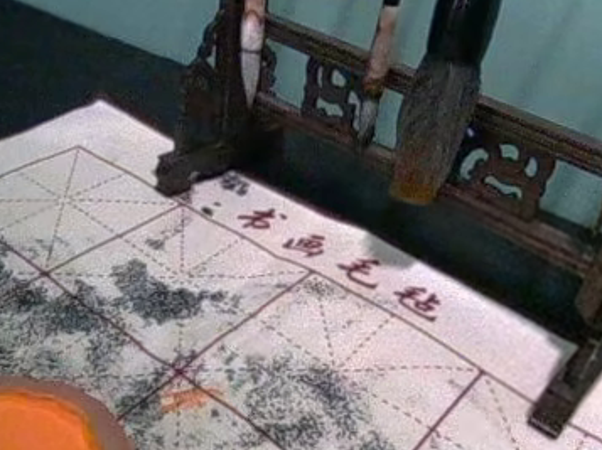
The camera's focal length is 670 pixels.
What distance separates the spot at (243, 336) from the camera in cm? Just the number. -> 31.1
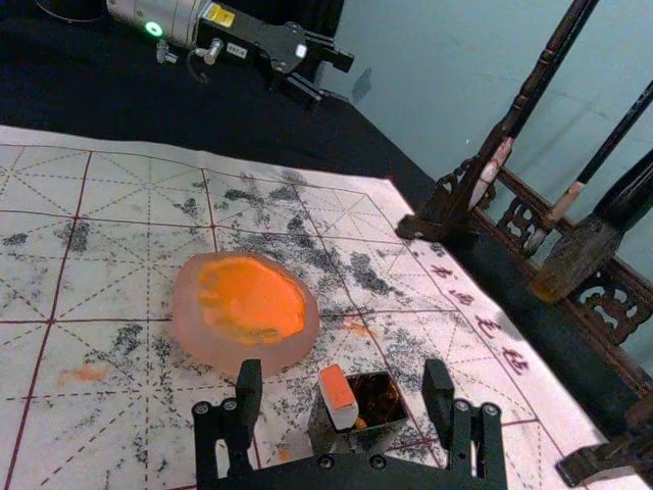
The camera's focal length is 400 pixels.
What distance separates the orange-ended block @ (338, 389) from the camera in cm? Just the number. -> 15.4
